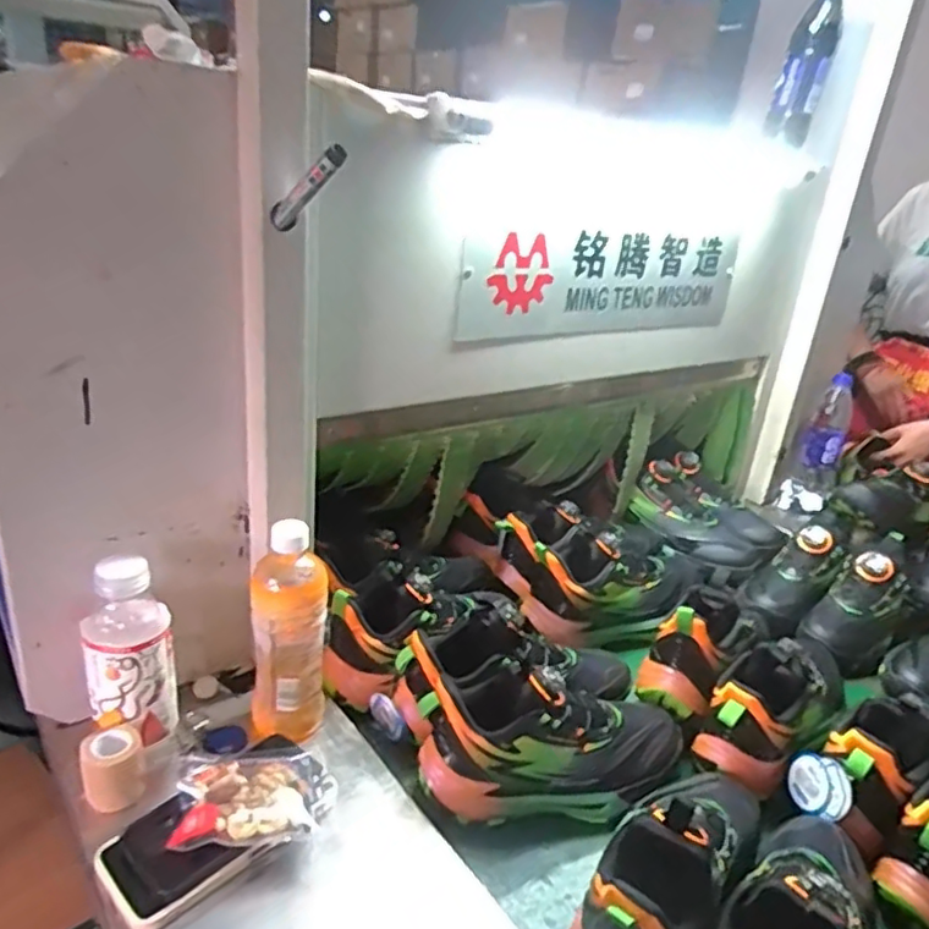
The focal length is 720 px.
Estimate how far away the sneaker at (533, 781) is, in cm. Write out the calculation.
Opposite edges: (418, 748), (682, 748)
Real span parallel to the image plane: about 24.0 cm
Span in pixels = 682 - 418 = 264 px
Distance from the camera = focal length * real span / span in pixels = 720 * 24.0 / 264 = 65.5 cm
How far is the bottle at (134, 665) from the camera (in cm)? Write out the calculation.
Opposite edges: (132, 556), (148, 752)
Real span parallel to the image plane: about 16.5 cm
Span in pixels = sqrt((148 - 132)^2 + (752 - 556)^2) = 197 px
Distance from the camera = focal length * real span / span in pixels = 720 * 16.5 / 197 = 60.3 cm
